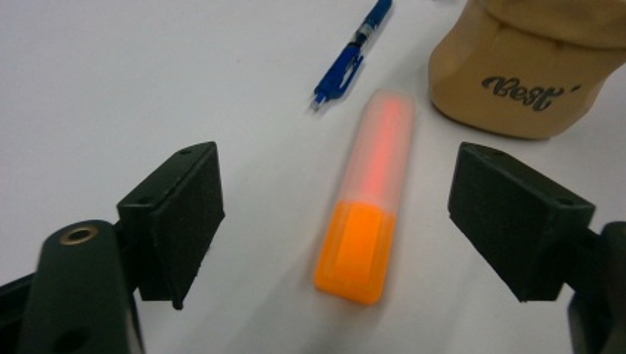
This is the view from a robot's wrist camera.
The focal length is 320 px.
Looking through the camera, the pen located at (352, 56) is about 8.2 inches away.
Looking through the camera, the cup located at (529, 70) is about 5.7 inches away.
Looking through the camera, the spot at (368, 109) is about 6.9 inches away.
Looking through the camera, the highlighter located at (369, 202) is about 5.3 inches away.
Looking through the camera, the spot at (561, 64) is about 5.4 inches away.
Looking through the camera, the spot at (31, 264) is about 5.0 inches away.
